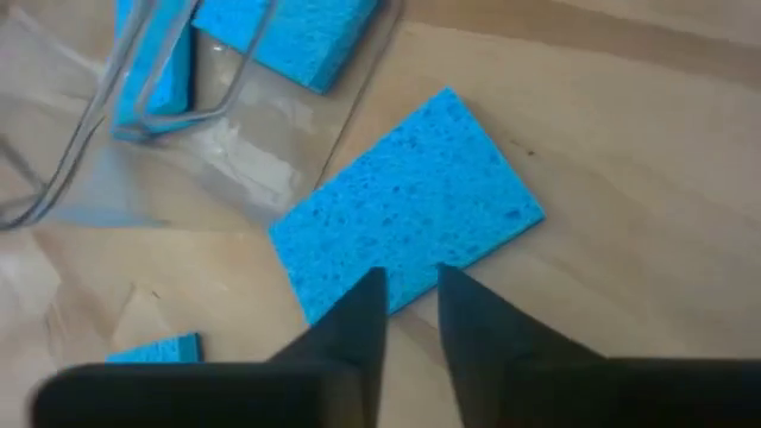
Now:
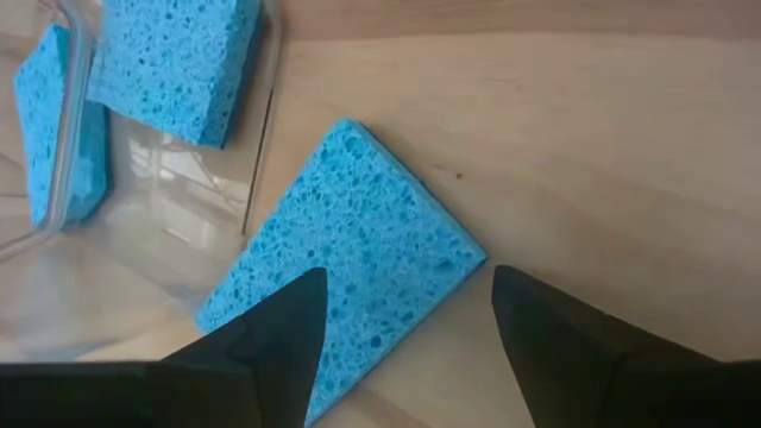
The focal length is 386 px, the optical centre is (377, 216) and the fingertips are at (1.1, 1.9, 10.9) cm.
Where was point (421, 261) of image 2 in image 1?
[494, 208]
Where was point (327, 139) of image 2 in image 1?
[432, 101]
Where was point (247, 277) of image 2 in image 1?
[330, 201]
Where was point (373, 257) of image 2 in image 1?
[453, 199]
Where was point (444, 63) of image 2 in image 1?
[536, 64]
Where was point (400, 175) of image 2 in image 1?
[490, 139]
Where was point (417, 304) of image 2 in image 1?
[484, 241]
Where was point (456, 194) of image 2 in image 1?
[525, 166]
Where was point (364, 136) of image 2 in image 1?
[464, 104]
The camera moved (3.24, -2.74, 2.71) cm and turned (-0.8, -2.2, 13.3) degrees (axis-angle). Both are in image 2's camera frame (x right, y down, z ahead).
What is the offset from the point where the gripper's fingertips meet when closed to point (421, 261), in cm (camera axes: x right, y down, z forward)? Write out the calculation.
In image 1: (494, 208)
Lens distortion: small
Without the rotation = (494, 208) rotated by (0.8, 2.2, -13.3) degrees = (505, 174)
Parallax in y = 174 - 261 = -87 px
Pixels from centre = 174 - 216 = -42 px
Depth = (focal length * move down - pixels from centre * move ahead) / parallax = (386 * (-2.74) - (-42) * 2.71) / (-87) = (-1057.64 - (-113.82)) / (-87) = -943.82 / (-87) = 10.8 cm
Right of the camera = (x - centre x) * depth / focal length = (421 - 377) * 10.8 / 386 = 1.2 cm
Down from the camera = (y - centre y) * depth / focal length = (261 - 216) * 10.8 / 386 = 1.3 cm
Offset = (right, down, depth) - fingertips = (1.2, 1.3, 10.8) - (1.1, 1.9, 10.9) = (0.1, -0.6, -0.1) cm
Is that point where the fingertips would close? yes
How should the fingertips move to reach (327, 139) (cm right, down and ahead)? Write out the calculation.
In image 1: (432, 101)
Lens distortion: small
Without the rotation = (432, 101) rotated by (0.8, 2.2, -13.3) degrees = (418, 83)
Parallax in x = 418 - 327 = 91 px
Pixels from centre = 418 - 377 = 41 px
Depth = (focal length * move right - pixels from centre * move ahead) / parallax = (386 * 3.24 - 41 * 2.71) / 91 = (1250.64 - 111.11) / 91 = 1139.53 / 91 = 12.5 cm
Right of the camera = (x - centre x) * depth / focal length = (327 - 377) * 12.5 / 386 = -1.6 cm
Down from the camera = (y - centre y) * depth / focal length = (139 - 216) * 12.5 / 386 = -2.5 cm
Offset = (right, down, depth) - fingertips = (-1.6, -2.5, 12.5) - (1.1, 1.9, 10.9) = (-2.7, -4.4, 1.6) cm
Is that point where the fingertips would close? no
